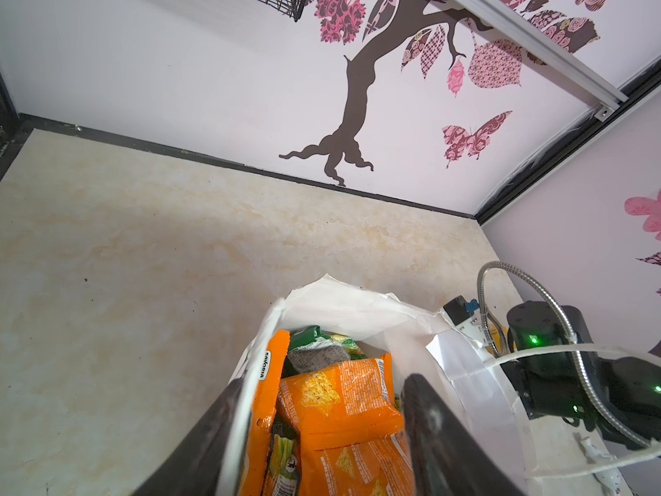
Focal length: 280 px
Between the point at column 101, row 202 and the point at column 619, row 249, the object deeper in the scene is the point at column 619, row 249.
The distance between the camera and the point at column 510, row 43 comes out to fifty-four centimetres.
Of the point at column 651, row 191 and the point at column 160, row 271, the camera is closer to the point at column 160, row 271.
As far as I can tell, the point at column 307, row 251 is fifty-five centimetres from the camera.
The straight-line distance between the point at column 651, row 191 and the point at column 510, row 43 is forty-six centimetres.
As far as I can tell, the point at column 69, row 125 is forty-seven centimetres from the camera.
